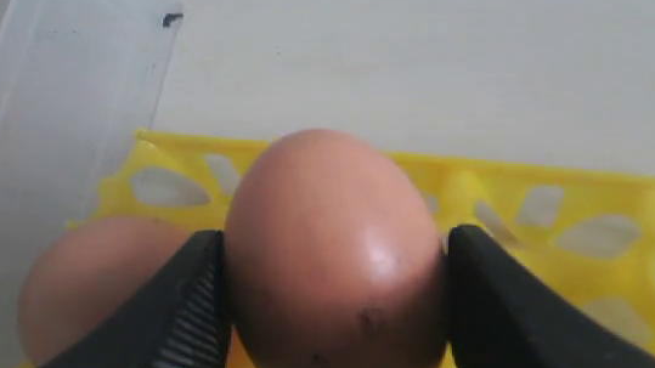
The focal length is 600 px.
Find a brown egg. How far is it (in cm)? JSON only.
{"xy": [334, 256], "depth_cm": 9.6}
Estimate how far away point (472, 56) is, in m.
0.21
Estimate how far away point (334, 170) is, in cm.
10.5
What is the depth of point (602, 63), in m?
0.21
